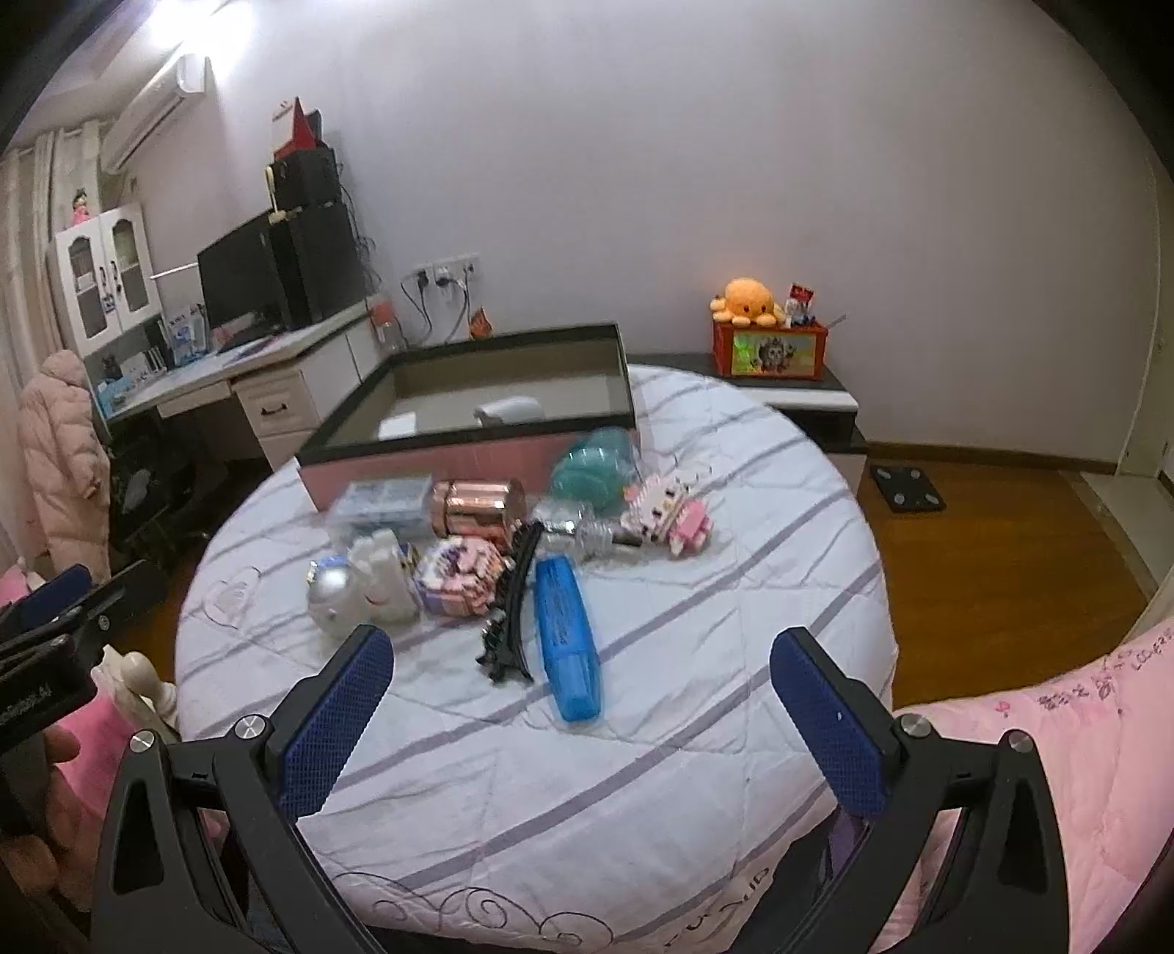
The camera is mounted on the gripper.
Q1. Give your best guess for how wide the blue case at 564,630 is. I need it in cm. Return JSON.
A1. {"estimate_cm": 2.6}

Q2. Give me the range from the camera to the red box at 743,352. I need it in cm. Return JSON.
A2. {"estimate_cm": 116.5}

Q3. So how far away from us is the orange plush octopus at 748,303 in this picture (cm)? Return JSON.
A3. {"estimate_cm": 108.5}

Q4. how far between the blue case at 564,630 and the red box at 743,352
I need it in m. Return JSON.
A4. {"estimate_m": 1.164}

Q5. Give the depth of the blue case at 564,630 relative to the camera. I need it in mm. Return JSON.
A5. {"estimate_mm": 219}

